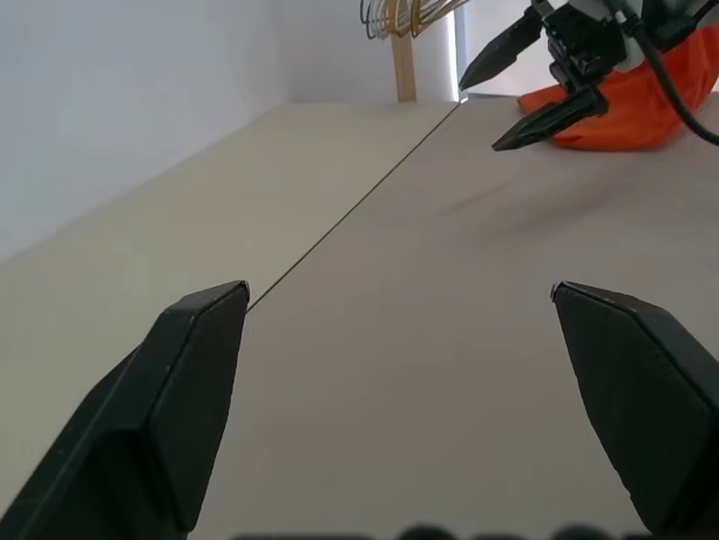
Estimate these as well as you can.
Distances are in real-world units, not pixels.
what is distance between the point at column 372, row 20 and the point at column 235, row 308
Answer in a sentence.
From the point at column 372, row 20 to the point at column 235, row 308 it is 76.5 cm.
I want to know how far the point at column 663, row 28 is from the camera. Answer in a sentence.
From the viewpoint of this photo, the point at column 663, row 28 is 32.1 cm away.
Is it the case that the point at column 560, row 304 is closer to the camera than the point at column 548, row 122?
Yes
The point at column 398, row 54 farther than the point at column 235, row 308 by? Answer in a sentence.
The offset in depth of the point at column 398, row 54 relative to the point at column 235, row 308 is 74.3 cm.
